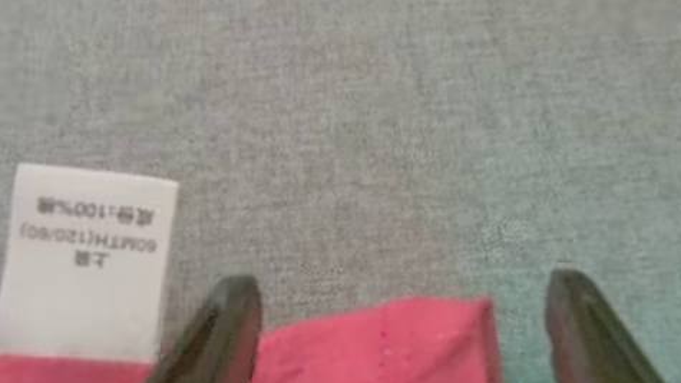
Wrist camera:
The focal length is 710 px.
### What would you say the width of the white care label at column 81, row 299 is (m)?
0.026 metres

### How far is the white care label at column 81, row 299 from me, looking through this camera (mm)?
119 millimetres

